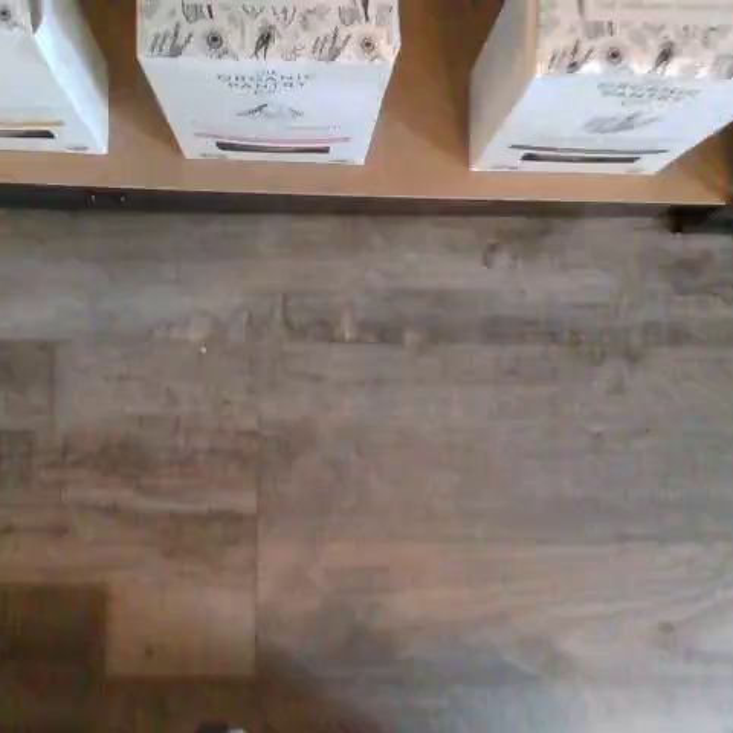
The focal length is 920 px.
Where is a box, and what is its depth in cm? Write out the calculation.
Location: (255, 83)
Edge pixels: (150, 81), (387, 81)
Apparent size = 387 − 150 = 237 px
Real size ≈ 11.7 cm
Distance from the camera = focal length × real size / apparent size = 920 × 11.7 / 237 = 45.4 cm
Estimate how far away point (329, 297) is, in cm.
67.9
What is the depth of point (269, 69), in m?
0.438
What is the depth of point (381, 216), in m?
0.682
